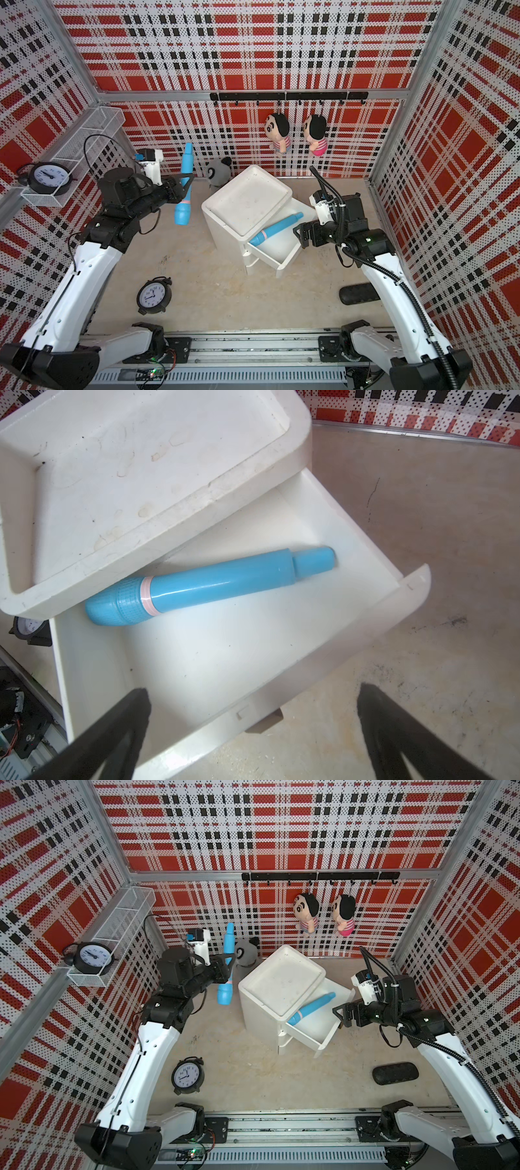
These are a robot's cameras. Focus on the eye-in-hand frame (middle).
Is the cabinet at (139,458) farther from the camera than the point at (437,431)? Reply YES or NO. NO
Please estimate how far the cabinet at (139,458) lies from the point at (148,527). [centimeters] 8.8
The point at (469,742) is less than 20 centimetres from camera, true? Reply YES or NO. NO
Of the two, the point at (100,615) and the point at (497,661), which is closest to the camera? point at (100,615)
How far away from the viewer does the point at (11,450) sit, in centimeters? 21.0
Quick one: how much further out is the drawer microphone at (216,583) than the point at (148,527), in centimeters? 3.7
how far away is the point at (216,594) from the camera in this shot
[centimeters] 19.7
